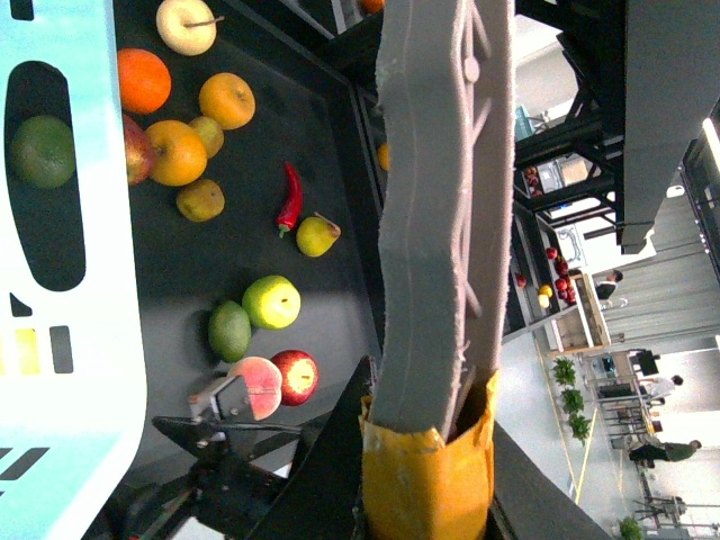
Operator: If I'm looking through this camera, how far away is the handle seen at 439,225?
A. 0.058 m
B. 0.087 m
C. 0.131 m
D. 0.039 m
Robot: A
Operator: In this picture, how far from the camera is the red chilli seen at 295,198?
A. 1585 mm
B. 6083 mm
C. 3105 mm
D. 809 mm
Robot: D
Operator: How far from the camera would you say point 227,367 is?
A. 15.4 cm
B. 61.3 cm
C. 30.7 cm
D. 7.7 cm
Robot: B
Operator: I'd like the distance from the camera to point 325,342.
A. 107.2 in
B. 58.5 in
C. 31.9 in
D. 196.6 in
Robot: C
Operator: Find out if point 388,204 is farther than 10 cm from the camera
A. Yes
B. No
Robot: B
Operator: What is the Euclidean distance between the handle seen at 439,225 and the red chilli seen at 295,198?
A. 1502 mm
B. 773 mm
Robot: B
